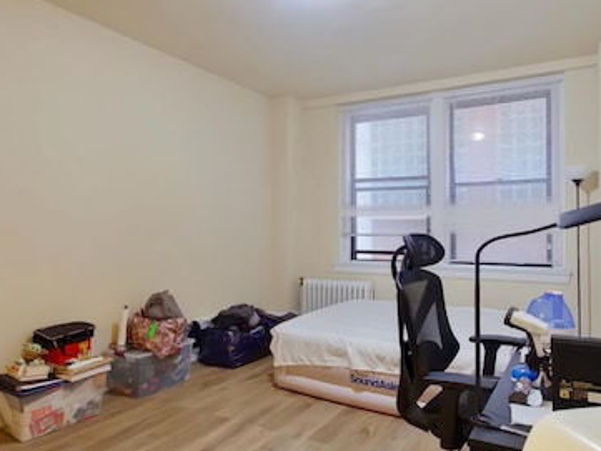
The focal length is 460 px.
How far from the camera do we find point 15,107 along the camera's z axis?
296 cm

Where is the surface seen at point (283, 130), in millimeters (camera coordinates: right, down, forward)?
(-171, -1054, 5152)

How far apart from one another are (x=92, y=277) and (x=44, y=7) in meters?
1.82

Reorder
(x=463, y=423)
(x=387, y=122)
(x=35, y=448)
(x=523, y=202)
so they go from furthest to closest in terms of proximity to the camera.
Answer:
(x=387, y=122)
(x=523, y=202)
(x=35, y=448)
(x=463, y=423)

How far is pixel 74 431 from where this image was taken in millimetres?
2854

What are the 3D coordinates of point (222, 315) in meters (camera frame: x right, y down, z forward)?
(-0.69, 0.81, 4.23)

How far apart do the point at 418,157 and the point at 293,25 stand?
2.00 meters

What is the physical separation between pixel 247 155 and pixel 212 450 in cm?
301

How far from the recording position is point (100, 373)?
306 centimetres

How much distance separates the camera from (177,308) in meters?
3.72

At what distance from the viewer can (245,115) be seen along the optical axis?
4.86 m

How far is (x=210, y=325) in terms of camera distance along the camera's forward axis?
424cm

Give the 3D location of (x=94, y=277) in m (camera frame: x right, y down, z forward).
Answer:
(-1.47, 0.37, 3.42)

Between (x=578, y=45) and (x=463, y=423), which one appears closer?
(x=463, y=423)

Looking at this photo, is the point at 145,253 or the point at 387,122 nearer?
the point at 145,253

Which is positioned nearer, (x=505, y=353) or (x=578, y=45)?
(x=505, y=353)

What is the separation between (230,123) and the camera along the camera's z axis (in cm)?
466

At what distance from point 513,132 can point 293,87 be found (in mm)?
2221

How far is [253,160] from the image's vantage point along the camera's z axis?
16.3 feet

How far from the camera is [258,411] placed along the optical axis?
3.12 m

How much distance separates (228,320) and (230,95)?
2201 millimetres

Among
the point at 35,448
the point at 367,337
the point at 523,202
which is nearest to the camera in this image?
the point at 35,448

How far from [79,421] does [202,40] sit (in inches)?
111
